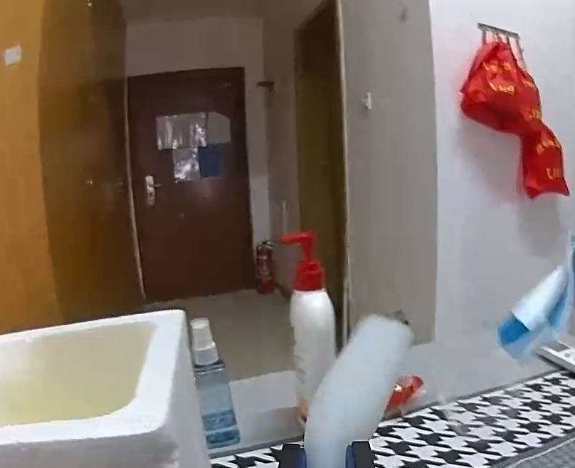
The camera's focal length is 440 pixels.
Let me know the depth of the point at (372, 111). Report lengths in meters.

1.86

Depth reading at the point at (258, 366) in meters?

2.33

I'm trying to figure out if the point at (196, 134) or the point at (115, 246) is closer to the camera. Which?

point at (115, 246)

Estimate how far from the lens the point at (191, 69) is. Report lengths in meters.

3.69

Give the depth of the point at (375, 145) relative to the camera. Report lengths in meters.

1.87

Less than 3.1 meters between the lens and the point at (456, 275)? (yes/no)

yes

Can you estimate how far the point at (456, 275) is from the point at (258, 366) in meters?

1.29

